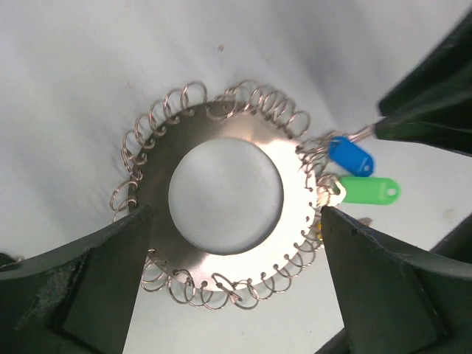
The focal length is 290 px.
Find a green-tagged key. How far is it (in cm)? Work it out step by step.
Position in the image: (363, 189)
Edge pixels: (346, 189), (400, 191)
Size in pixels = √((400 - 346)² + (191 - 189)²) = 54 px
True size ≈ 4.7 cm
Depth = focal length · true size / size in pixels = 290 · 4.7 / 54 = 25.2 cm
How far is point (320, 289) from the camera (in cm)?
23.9
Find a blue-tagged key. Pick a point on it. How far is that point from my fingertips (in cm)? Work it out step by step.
Where the fingertips would meet: at (234, 213), depth ≈ 14.9 cm
Blue-tagged key: at (344, 153), depth ≈ 23.5 cm
Forward = object depth - fingertip depth = 23.5 - 14.9 = 8.6 cm
Right of the fingertips ≈ 8.9 cm
Down from the fingertips ≈ -3.9 cm
Total distance = √(forward² + right² + down²) = √(8.6² + 8.9² + (-3.9)²) = 13.0 cm
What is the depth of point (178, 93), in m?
0.203
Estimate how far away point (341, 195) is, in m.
0.238
